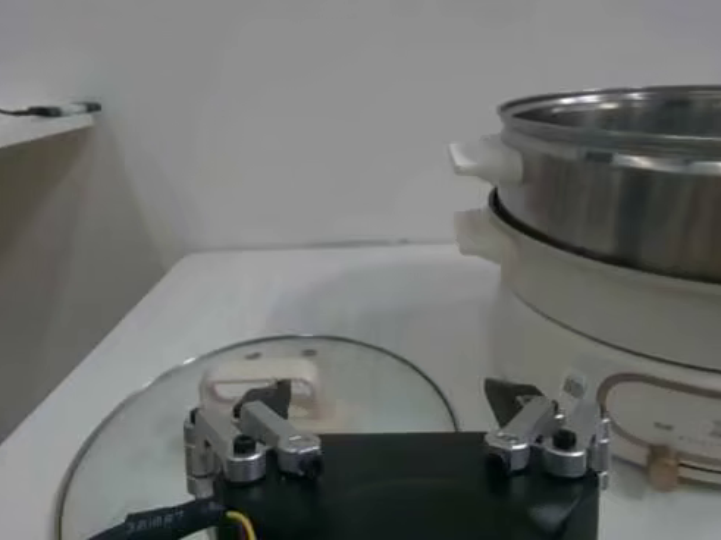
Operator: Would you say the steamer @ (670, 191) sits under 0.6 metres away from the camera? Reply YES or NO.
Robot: YES.
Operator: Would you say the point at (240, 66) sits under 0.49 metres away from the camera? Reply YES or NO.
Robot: NO.
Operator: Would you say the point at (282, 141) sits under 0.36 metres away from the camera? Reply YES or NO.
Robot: NO.
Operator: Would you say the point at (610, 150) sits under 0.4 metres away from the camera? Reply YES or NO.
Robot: YES.
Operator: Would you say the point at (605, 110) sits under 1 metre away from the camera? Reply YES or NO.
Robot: YES.
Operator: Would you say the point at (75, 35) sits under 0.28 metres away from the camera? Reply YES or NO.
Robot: NO.
